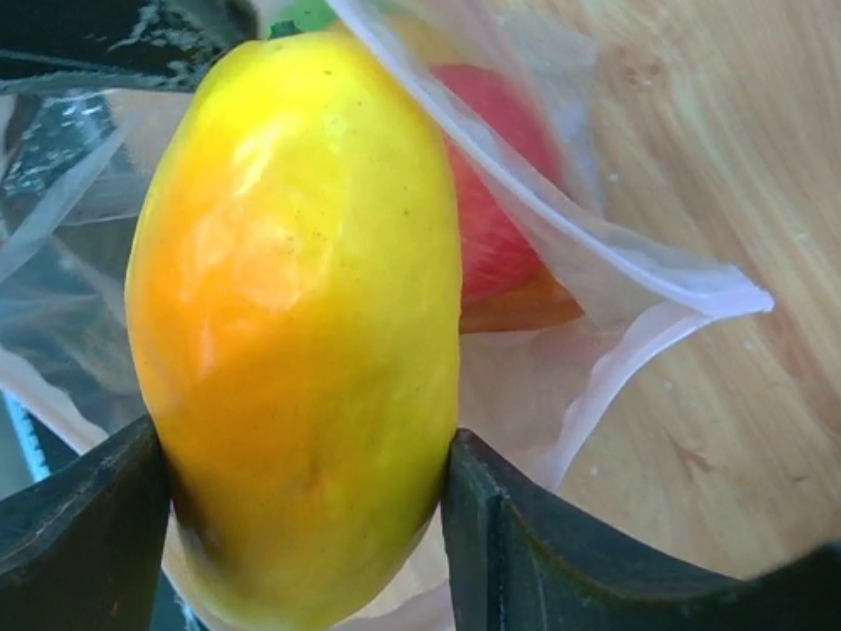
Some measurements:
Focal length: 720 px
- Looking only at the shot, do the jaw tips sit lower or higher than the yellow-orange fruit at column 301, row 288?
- lower
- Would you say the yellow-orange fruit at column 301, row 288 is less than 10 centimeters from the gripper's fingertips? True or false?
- true
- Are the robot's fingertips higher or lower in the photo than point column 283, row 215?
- lower
